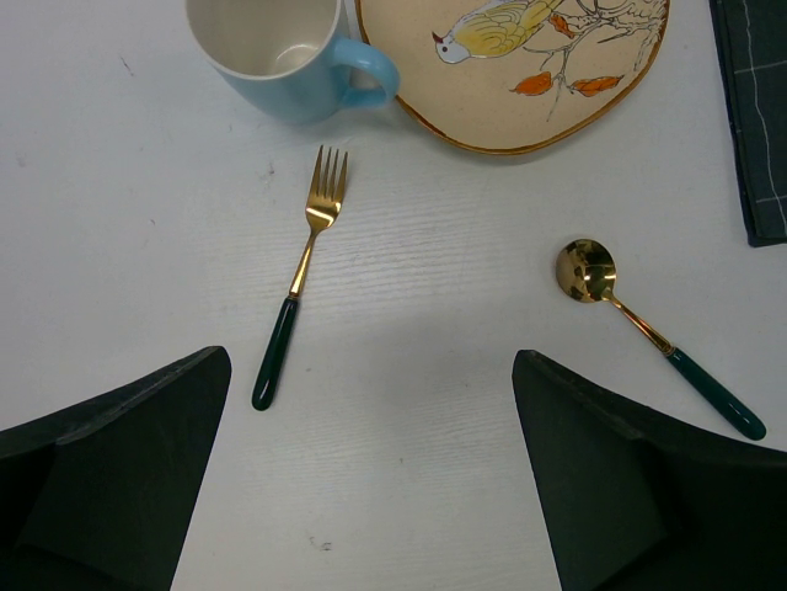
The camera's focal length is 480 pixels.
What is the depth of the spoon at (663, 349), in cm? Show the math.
Real span ≈ 18.4 cm
Edges: (563, 249), (753, 439)
Apparent span = √((753 - 563)² + (439 - 249)²) = 269 px
Distance from the camera = focal length × real span / apparent span = 480 × 18.4 / 269 = 32.8 cm
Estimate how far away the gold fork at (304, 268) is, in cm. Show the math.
Real span ≈ 18.6 cm
Edges: (266, 409), (337, 151)
Apparent span = √((337 - 266)² + (409 - 151)²) = 268 px
Distance from the camera = focal length × real span / apparent span = 480 × 18.6 / 268 = 33.3 cm
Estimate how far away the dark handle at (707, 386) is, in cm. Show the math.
Real span ≈ 8.4 cm
Edges: (671, 353), (762, 437)
Apparent span = √((762 - 671)² + (437 - 353)²) = 124 px
Distance from the camera = focal length × real span / apparent span = 480 × 8.4 / 124 = 32.5 cm
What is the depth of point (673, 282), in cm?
32.8
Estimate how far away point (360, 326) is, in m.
0.341
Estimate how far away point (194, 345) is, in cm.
34.8
